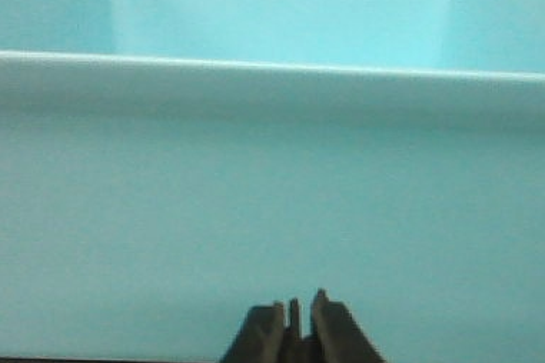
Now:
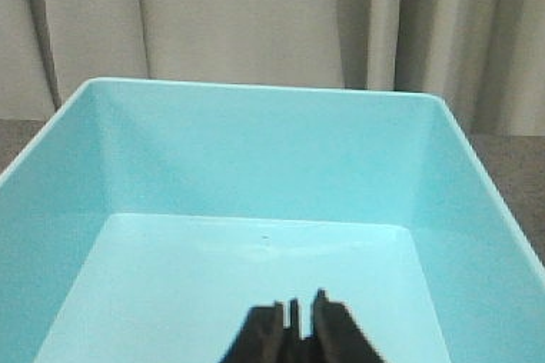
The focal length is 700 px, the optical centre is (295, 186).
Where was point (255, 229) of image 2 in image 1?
hidden
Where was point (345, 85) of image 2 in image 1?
out of view
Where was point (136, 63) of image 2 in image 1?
out of view
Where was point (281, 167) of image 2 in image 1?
[299, 18]
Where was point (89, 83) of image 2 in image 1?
out of view
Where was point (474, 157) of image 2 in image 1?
out of view
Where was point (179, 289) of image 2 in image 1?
hidden
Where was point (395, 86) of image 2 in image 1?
out of view
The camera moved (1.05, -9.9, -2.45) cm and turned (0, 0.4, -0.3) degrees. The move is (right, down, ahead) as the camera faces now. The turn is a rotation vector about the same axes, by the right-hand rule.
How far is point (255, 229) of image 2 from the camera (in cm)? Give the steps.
Same point in image 1: hidden, so can't triangulate
Depth by eye ~ 49.8 cm
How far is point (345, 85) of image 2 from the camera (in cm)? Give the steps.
Same point in image 1: out of view, so can't triangulate
Depth by eye ~ 69.1 cm
